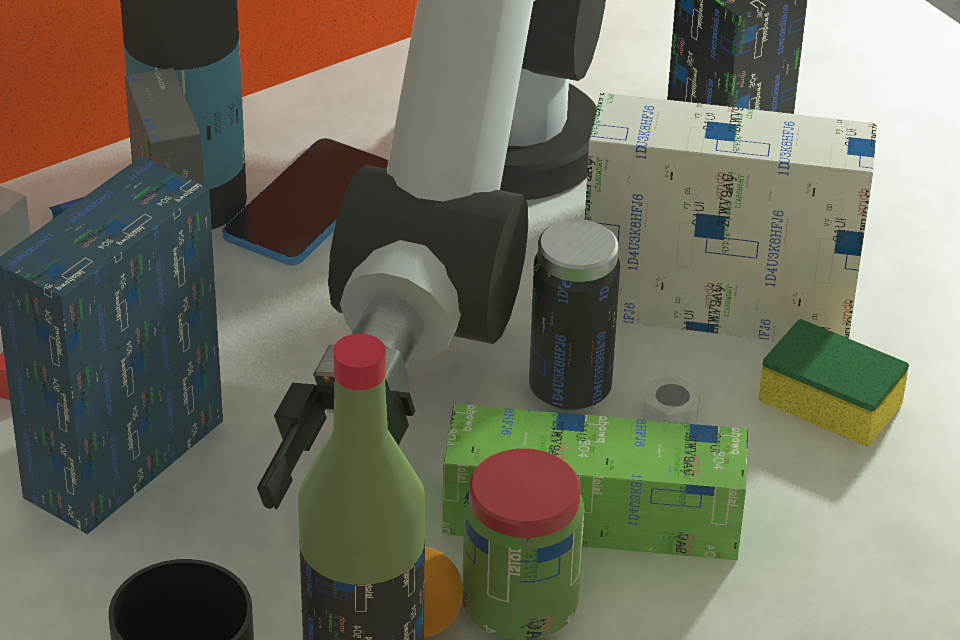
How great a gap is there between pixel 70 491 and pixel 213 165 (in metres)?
0.348

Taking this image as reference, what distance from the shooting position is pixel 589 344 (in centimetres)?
182.7

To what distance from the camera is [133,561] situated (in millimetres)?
1745

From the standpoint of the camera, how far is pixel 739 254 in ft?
6.200

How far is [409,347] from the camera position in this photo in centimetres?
176.5

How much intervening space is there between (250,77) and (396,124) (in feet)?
1.731

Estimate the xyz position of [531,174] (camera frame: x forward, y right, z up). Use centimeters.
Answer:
(204.5, 4.1, 11.6)

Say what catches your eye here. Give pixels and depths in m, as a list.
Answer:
- sponge (833,382): 1.840 m

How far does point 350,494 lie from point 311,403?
243mm

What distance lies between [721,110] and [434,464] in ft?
1.101

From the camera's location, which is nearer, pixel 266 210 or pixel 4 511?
pixel 4 511

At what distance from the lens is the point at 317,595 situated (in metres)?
1.545

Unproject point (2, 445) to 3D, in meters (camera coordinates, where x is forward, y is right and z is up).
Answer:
(1.831, -0.341, -0.090)

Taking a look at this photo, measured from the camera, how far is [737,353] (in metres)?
1.925

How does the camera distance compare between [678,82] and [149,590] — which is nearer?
[149,590]

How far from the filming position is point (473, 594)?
5.525 feet

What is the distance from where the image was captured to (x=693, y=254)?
1.897 meters
